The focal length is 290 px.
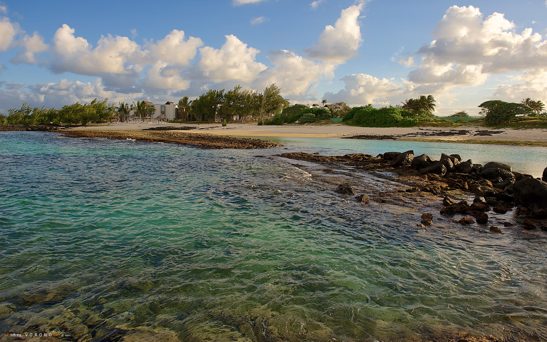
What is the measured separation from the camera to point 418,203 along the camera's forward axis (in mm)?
10141

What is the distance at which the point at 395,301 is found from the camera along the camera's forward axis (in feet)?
14.6

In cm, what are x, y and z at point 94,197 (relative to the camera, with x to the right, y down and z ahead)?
(-629, 92, 1019)

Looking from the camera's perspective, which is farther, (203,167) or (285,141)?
(285,141)

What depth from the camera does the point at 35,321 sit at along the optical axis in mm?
3729

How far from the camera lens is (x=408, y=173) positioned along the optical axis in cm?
1639

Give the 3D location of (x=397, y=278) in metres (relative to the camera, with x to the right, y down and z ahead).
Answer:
(2.20, 1.91, 5.11)

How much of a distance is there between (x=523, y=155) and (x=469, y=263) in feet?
85.8

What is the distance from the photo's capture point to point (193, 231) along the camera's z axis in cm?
718

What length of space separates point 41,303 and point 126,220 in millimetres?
3874

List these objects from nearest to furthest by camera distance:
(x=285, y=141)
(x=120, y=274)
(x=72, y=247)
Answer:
1. (x=120, y=274)
2. (x=72, y=247)
3. (x=285, y=141)

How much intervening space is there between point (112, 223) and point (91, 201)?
2842 millimetres

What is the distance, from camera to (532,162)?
66.4ft

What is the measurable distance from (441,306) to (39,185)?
14.2m

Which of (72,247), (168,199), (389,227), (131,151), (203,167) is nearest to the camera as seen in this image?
(72,247)

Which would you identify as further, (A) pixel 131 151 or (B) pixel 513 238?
(A) pixel 131 151

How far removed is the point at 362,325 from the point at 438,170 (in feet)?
47.2

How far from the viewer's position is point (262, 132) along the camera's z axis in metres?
56.4

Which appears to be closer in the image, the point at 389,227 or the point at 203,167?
the point at 389,227

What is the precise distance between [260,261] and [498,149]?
113 ft

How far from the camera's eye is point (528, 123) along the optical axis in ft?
137

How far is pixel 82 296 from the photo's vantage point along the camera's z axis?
4.29 m

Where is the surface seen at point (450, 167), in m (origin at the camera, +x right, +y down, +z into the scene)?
(9.73, -0.17, 15.92)
